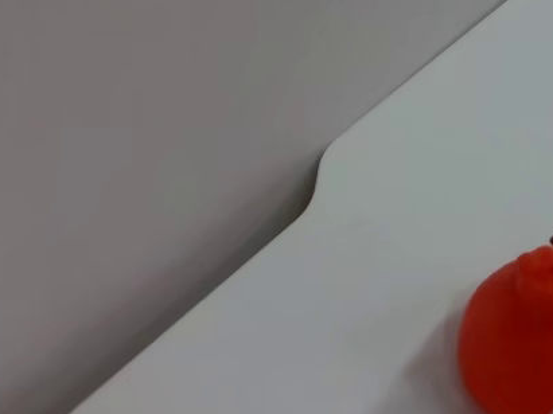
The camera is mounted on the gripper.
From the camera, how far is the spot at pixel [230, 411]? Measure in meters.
0.366 meters
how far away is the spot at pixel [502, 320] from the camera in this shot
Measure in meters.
0.345 meters
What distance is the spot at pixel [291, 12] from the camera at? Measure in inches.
15.0 inches
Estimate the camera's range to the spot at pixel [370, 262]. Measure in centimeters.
41.9 centimeters
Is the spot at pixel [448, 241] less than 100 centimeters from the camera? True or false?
true
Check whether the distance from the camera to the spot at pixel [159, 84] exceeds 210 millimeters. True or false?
true
